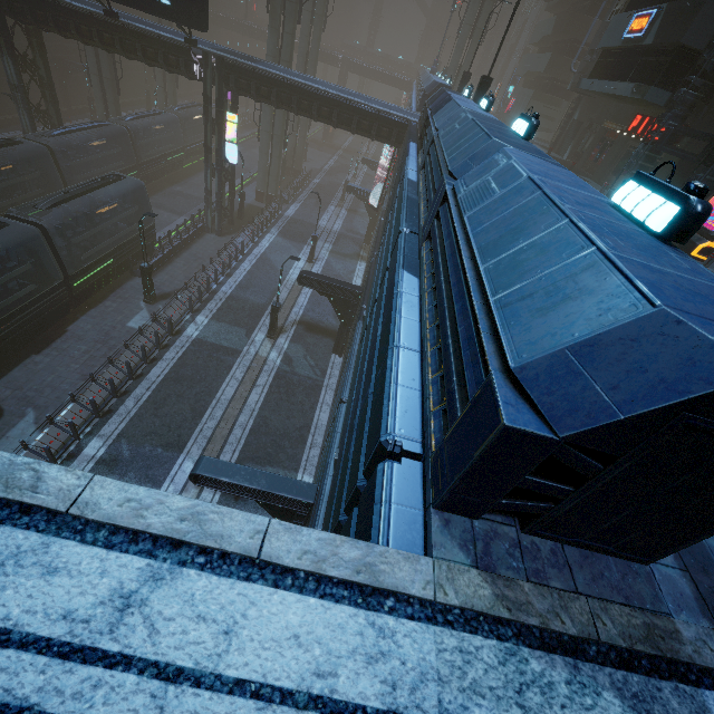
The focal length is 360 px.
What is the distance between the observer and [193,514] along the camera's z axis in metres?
2.46

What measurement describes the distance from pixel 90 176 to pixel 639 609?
37.1 m

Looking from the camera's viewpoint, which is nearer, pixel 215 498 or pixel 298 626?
pixel 298 626

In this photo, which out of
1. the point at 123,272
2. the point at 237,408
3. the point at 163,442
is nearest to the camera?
the point at 163,442

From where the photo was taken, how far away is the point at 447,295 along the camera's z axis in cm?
459

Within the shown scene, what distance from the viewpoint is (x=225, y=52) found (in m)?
22.0

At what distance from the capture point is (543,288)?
2.91 m

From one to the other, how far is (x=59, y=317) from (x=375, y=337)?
2003cm

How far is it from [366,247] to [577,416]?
35438 millimetres

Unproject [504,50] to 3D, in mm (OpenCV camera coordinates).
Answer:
(26707, -55329, 64500)

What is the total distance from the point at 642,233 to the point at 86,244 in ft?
89.4

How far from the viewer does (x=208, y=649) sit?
2.00 metres

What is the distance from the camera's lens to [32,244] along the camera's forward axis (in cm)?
1686

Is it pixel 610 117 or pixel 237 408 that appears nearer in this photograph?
pixel 237 408

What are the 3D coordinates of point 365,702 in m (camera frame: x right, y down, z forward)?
(0.05, 1.94, 2.01)

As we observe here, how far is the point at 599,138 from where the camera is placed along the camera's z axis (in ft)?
79.9

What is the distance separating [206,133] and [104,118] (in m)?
17.8

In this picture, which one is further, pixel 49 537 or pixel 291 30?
pixel 291 30

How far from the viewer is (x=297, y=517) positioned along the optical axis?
35.3ft

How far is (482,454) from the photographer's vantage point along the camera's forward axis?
246 cm

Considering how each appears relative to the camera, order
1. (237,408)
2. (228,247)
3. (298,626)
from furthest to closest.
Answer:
(228,247)
(237,408)
(298,626)

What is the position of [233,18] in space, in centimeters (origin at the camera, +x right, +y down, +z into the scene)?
(-2232, -6129, 6462)

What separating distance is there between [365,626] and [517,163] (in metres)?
5.76
